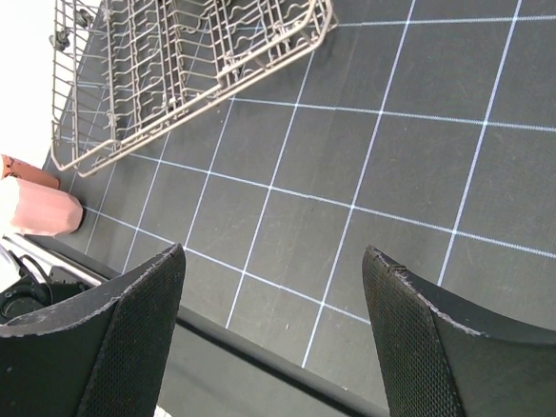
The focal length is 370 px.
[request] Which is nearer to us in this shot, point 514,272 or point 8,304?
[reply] Point 514,272.
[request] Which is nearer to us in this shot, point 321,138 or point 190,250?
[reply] Point 321,138.
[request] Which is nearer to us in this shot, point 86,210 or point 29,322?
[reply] Point 29,322.
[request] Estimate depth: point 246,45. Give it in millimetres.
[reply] Roughly 520 millimeters.
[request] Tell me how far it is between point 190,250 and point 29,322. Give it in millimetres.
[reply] Roughly 438 millimeters.
